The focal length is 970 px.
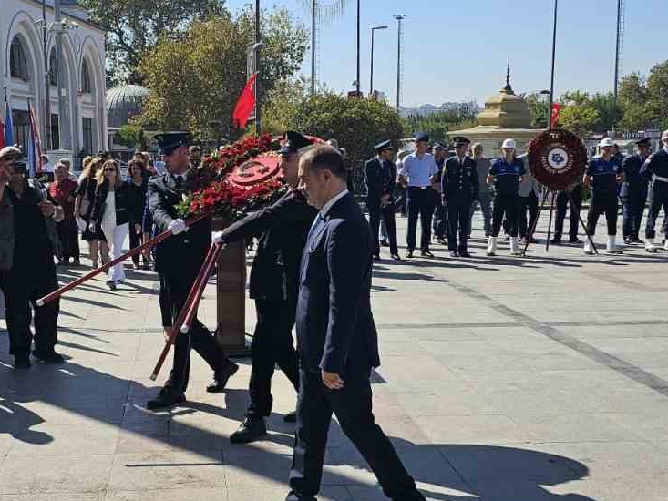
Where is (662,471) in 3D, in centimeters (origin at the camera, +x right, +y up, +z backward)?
(175, -119, -532)

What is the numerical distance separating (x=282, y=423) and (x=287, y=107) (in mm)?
35065

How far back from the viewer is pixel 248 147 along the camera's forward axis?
6829 mm

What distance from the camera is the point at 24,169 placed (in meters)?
7.84

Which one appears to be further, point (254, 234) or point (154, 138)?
point (154, 138)

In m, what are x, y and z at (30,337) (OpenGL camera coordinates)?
(-2.54, -0.73, -7.88)

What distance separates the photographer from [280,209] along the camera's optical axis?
5.61 metres

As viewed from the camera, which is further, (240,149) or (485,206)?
(485,206)

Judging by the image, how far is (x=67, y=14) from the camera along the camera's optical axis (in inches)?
2479

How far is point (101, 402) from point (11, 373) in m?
1.37

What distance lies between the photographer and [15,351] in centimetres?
774

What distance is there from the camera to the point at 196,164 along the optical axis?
298 inches

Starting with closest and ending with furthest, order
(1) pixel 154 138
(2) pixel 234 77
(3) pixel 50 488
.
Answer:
1. (3) pixel 50 488
2. (1) pixel 154 138
3. (2) pixel 234 77

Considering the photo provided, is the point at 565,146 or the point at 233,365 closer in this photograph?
the point at 233,365

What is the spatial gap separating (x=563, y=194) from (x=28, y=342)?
1258cm

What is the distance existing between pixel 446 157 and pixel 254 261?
12.5 meters

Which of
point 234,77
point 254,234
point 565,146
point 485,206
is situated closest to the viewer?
point 254,234

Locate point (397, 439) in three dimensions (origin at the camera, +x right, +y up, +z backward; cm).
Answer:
(38, -114, -583)

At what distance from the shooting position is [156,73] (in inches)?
2045

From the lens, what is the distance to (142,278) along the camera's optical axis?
13582mm

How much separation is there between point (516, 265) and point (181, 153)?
361 inches

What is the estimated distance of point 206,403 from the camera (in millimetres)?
6666

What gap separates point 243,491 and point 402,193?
46.4 ft
